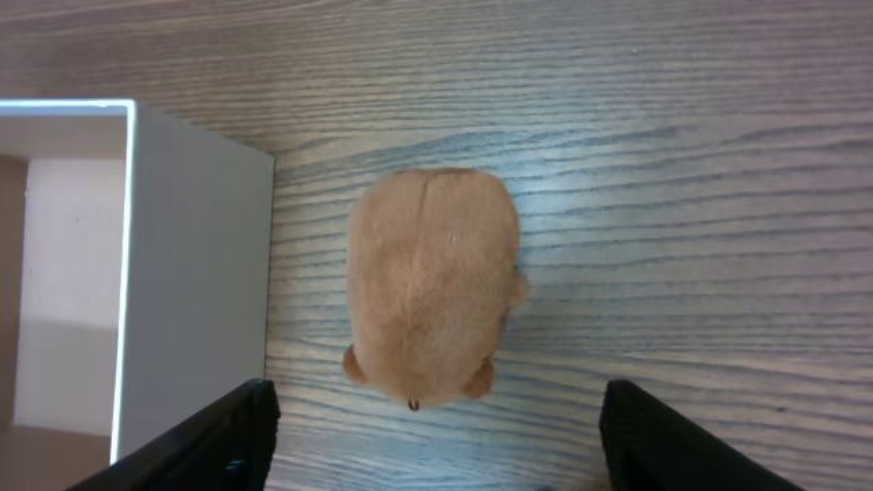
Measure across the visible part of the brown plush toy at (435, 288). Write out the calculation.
Real span ≈ 9.6 cm
Edge pixels: (431, 403), (440, 169)
Span in the image = √((440 − 431)² + (403 − 169)²) = 234 px
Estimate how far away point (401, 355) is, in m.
0.168
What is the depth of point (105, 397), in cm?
28.6
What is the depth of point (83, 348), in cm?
29.0
